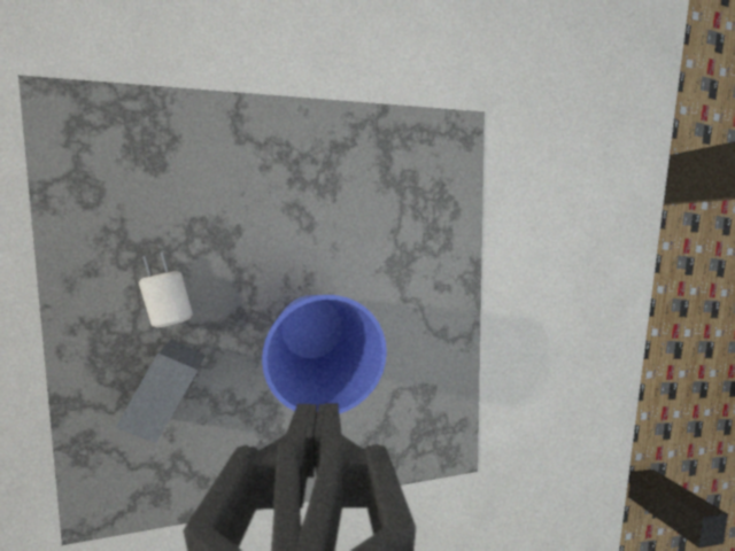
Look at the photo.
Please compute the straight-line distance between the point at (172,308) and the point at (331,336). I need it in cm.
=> 13.4
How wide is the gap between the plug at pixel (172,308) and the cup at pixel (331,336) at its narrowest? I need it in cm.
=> 6.7
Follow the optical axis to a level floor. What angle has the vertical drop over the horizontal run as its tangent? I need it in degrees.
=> 75
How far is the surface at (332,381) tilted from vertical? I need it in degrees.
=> 9
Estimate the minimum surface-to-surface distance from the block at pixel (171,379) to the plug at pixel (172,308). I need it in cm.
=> 1.6
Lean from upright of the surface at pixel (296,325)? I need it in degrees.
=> 90
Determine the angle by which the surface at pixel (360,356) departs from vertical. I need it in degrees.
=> 8
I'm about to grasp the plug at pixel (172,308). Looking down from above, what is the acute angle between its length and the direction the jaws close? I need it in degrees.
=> 77
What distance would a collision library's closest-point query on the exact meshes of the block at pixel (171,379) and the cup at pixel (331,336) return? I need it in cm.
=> 5.7
